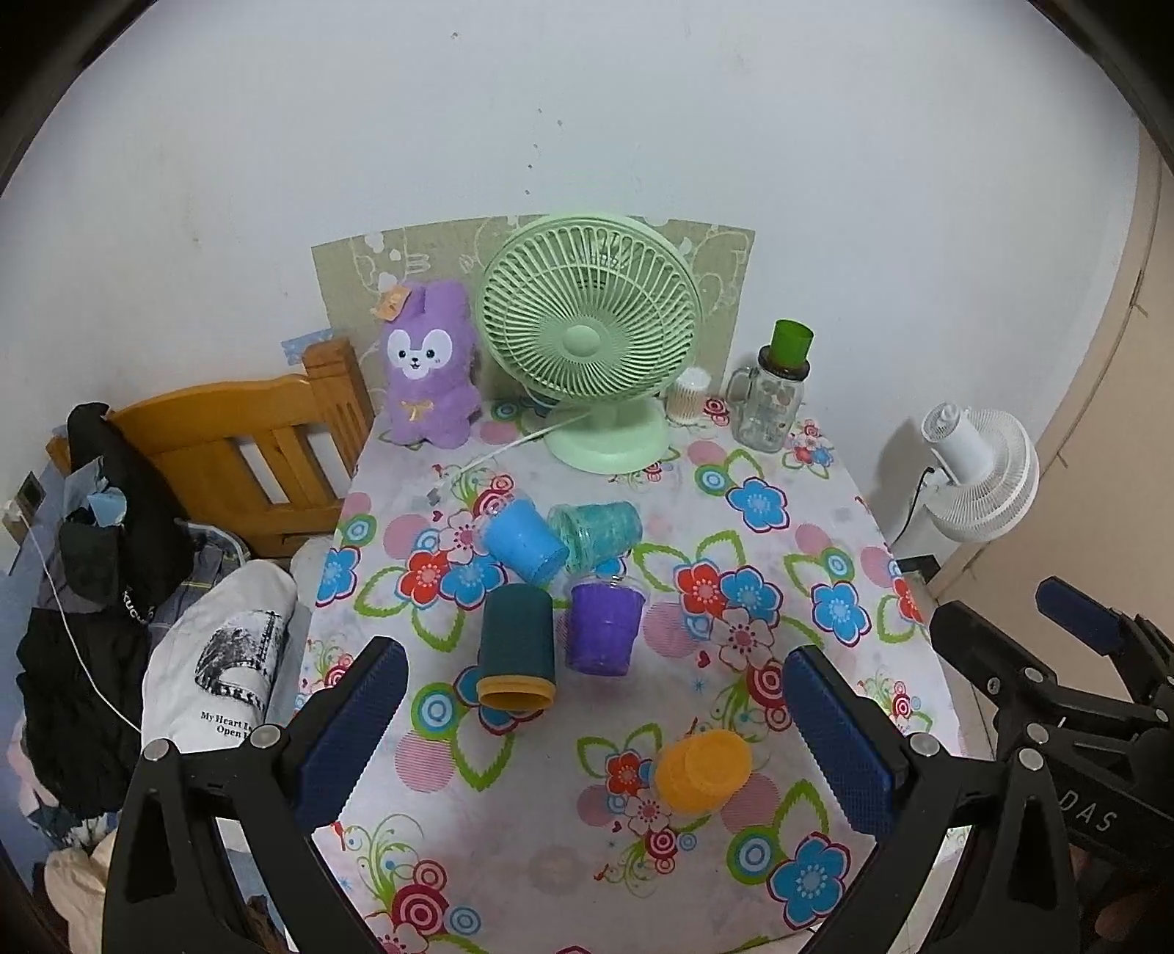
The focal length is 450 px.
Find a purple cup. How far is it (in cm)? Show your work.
Pixel: (605, 610)
Edges: (600, 675), (609, 582)
Size in pixels = sqrt((609 - 600)^2 + (675 - 582)^2) = 93 px
Physical size ≈ 8.2 cm
Distance = focal length * physical size / size in pixels = 450 * 8.2 / 93 = 39.7 cm
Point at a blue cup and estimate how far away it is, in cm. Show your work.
Pixel: (515, 534)
Edges: (498, 512), (551, 579)
Size in pixels = sqrt((551 - 498)^2 + (579 - 512)^2) = 85 px
Physical size ≈ 8.4 cm
Distance = focal length * physical size / size in pixels = 450 * 8.4 / 85 = 44.5 cm
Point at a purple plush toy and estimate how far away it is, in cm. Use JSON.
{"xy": [434, 398], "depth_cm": 54.3}
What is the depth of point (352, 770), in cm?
7.8
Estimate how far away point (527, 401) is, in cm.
67.5
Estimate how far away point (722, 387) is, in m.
0.698
